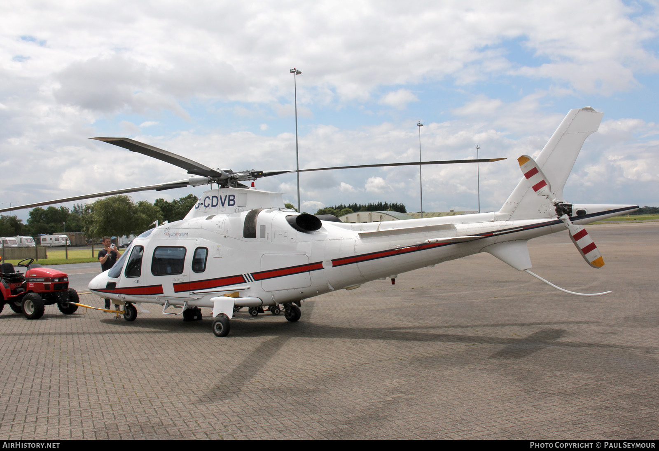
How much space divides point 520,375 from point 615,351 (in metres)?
2.39

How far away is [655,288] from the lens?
1377 cm

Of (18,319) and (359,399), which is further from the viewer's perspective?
(18,319)

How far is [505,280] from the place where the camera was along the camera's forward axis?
54.7ft

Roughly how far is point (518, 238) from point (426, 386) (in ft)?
13.0

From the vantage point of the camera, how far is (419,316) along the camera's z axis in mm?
10609

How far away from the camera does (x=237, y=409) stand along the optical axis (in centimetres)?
505

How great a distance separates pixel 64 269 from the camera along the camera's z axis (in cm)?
2731

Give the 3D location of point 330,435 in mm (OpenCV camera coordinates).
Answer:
(15, 2135, 4301)

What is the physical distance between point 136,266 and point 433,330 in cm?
726

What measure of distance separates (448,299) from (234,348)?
288 inches

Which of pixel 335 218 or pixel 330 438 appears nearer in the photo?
pixel 330 438

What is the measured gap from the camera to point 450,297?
13266 millimetres

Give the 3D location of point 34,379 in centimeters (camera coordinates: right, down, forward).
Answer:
(-434, 226, 621)

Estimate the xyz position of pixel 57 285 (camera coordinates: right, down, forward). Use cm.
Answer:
(-733, 162, 1138)

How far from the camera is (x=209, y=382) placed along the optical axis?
6.03m

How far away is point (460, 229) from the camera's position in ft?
27.7

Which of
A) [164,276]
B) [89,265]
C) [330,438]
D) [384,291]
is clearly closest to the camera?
[330,438]

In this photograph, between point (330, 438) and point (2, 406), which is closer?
point (330, 438)

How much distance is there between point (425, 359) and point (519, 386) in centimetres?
166

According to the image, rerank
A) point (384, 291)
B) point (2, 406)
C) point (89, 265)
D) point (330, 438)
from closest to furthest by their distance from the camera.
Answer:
point (330, 438)
point (2, 406)
point (384, 291)
point (89, 265)

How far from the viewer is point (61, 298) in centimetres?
1143

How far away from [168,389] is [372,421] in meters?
2.91
